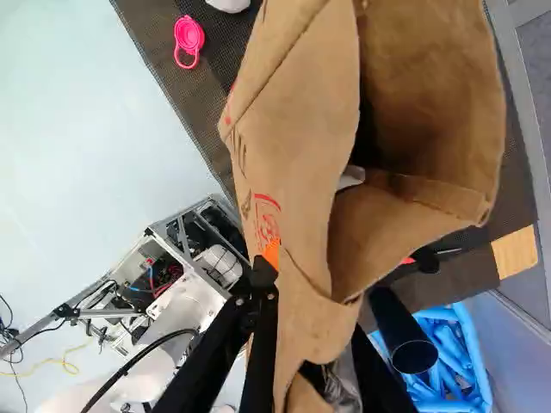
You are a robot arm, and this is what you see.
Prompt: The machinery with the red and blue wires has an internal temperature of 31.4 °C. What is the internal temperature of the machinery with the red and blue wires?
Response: 31.4 °C

Prompt: Check whether the distance from the camera to the black cylinder seen at (405, 335) is below 10 inches. Return JSON.
Response: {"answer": false}

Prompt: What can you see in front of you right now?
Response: A crumpled brown paper bag is close to my gripper above a dark mat, with a pink item, a blue bin of blue items, and some wired machinery around it.

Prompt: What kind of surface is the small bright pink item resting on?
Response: It is resting on a dark, textured mat.

Prompt: What's the distance to the point at (471, 272) from the camera position in inches? Return JSON.
Response: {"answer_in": 19.8}

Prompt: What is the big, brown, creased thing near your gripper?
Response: A paper bag

